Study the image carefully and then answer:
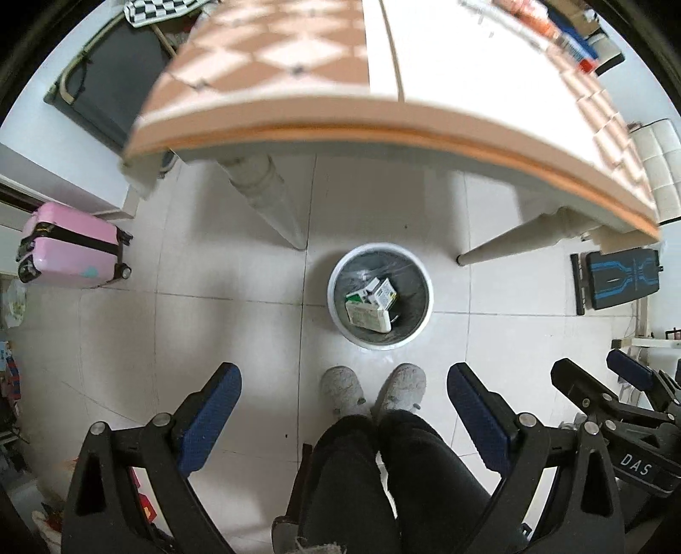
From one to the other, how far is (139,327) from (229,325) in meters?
0.476

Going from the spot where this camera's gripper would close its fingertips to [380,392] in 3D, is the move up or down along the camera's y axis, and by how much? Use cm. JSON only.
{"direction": "down", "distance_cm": 34.7}

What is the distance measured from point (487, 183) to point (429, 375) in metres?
0.865

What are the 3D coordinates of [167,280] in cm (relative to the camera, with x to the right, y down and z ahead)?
(-73.8, -3.5, 90.7)

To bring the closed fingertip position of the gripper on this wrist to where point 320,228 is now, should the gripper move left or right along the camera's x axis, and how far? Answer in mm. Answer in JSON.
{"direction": "left", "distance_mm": 88}

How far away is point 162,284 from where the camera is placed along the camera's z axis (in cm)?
90.4

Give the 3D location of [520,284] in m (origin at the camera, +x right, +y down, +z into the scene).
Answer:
(0.778, -0.021, 0.965)

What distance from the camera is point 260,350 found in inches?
35.20

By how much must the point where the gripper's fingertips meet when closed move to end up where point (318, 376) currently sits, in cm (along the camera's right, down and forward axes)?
(-9.5, 27.9, 76.5)

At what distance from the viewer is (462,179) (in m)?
0.974

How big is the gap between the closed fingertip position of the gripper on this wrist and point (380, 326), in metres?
0.605

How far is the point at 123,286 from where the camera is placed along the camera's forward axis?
35.32 inches

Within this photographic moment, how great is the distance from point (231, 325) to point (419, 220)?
82.3 centimetres

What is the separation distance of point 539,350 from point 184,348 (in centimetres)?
156.0

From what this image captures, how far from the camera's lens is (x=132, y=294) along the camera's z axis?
35.20 inches

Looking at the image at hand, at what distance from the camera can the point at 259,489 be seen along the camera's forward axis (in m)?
0.831

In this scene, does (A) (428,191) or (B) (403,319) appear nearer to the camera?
(B) (403,319)

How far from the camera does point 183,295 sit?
902 mm

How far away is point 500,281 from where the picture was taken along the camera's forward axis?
0.961 metres

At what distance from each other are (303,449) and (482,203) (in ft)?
4.072

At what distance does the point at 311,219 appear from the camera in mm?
943

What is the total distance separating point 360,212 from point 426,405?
78.5 cm

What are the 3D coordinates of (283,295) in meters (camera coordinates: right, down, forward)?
(-0.219, 0.025, 0.917)

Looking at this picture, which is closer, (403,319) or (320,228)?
(403,319)
